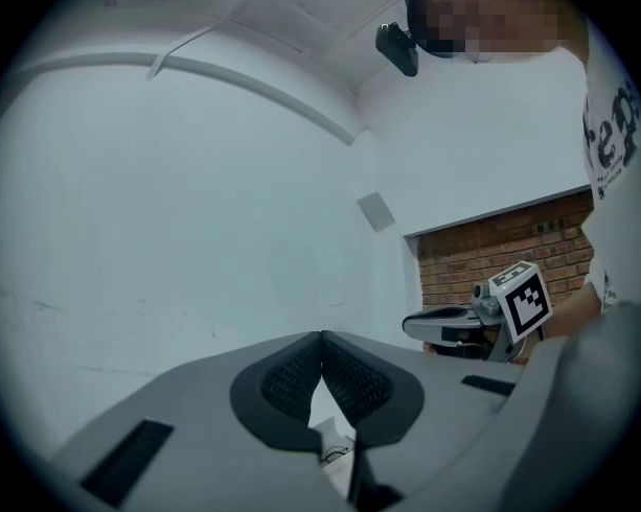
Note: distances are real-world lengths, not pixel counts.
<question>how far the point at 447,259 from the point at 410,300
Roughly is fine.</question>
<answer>About 35 centimetres</answer>
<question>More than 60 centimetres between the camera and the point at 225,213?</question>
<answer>Nope</answer>
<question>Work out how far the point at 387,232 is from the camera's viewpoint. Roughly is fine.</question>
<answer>About 95 centimetres</answer>
